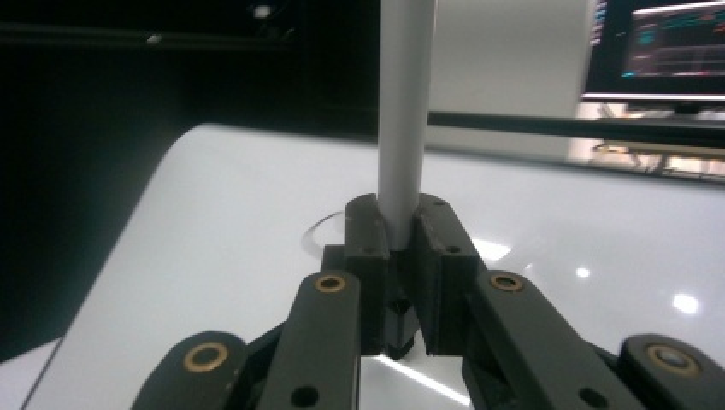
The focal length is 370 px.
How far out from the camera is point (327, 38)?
129.9cm

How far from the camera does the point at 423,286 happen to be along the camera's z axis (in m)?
0.085

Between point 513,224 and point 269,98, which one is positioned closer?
point 513,224

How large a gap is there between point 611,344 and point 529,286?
5.2cm

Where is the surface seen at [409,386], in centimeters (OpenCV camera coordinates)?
(1.5, 5.9, 12.0)

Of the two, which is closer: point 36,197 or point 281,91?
point 36,197

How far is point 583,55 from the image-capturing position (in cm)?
125.7

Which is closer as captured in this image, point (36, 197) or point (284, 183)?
point (284, 183)

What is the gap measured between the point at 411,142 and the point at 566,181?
0.065 meters

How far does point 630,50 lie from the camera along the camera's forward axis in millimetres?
1204

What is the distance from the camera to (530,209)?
123 millimetres

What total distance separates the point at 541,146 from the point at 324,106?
84.2 cm

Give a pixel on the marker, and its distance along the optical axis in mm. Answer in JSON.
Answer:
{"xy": [404, 110], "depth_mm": 84}

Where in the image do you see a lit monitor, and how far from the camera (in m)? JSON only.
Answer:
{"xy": [667, 43], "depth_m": 1.151}

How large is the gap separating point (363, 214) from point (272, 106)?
132.7 cm

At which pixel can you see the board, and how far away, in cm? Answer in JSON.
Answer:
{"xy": [257, 212], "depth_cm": 18.7}

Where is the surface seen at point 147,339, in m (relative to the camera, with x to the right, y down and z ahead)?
(-0.110, 0.069, 0.190)

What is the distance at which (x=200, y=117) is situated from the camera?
114.9 cm

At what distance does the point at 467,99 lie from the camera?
1497 millimetres

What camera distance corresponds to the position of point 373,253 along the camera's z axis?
78 millimetres
